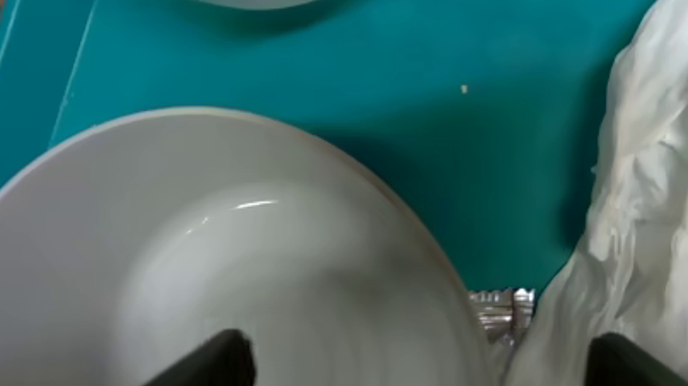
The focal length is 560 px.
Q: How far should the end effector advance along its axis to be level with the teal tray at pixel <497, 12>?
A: 76 mm
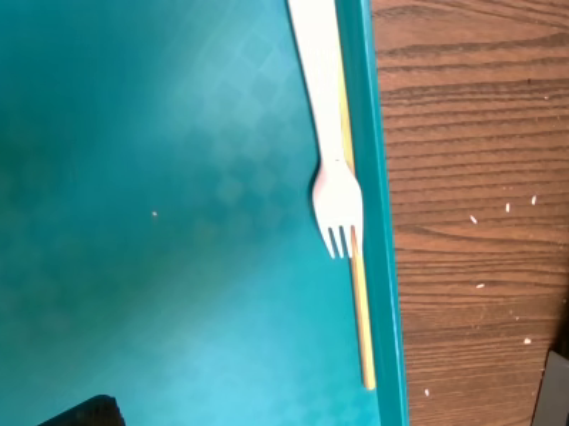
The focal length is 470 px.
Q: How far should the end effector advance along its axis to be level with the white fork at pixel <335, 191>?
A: 160 mm
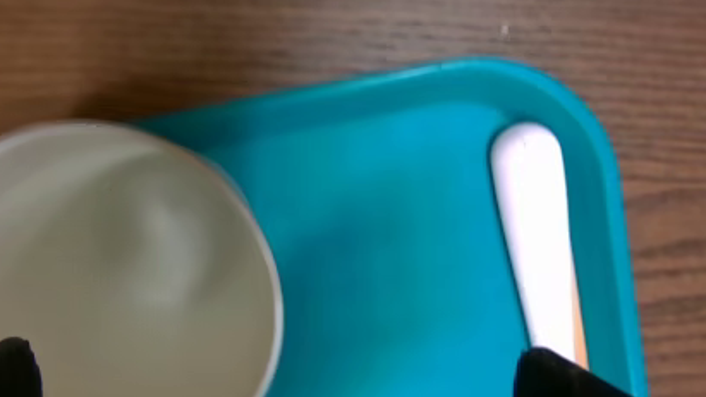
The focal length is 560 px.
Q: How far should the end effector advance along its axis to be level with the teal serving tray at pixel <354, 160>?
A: 105 mm
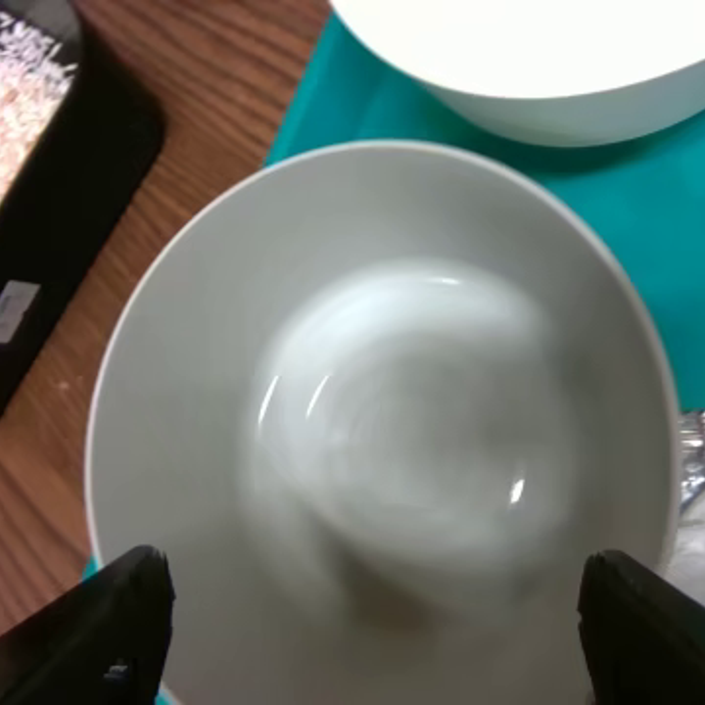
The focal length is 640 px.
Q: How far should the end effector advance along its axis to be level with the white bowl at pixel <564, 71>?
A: 56 mm
